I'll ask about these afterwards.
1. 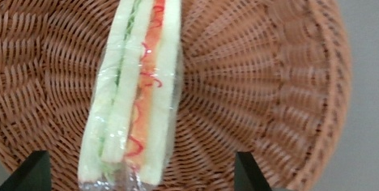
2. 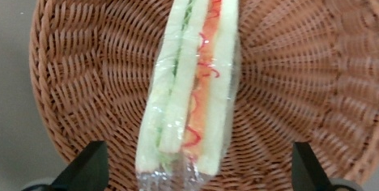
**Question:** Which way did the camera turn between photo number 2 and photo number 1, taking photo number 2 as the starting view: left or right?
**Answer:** right

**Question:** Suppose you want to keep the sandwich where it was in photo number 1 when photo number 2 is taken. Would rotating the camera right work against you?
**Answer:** no

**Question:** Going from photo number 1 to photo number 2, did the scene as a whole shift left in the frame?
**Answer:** no

